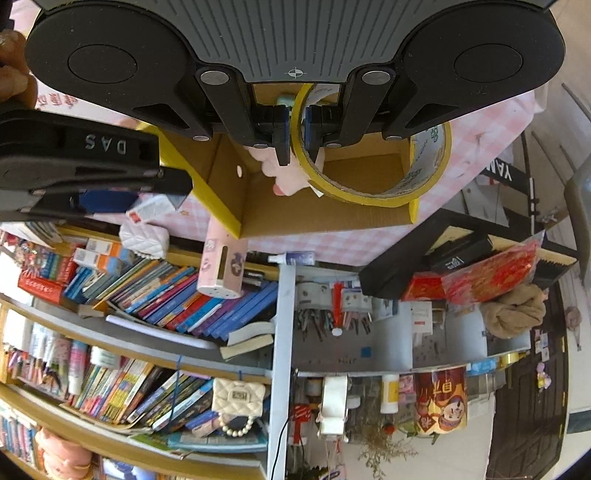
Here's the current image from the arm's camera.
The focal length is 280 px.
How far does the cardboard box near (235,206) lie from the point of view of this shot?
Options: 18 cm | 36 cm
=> 36 cm
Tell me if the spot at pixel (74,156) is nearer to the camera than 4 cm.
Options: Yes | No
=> No
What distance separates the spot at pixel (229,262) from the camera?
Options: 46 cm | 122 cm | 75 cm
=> 46 cm
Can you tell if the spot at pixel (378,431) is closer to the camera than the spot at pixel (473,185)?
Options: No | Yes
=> Yes
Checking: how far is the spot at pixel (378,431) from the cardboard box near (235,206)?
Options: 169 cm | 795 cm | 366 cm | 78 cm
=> 78 cm
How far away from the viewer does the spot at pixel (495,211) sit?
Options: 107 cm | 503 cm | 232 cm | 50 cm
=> 107 cm
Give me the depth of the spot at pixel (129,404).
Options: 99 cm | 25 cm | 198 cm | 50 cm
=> 50 cm
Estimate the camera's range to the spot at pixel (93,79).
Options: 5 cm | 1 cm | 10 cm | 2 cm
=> 5 cm
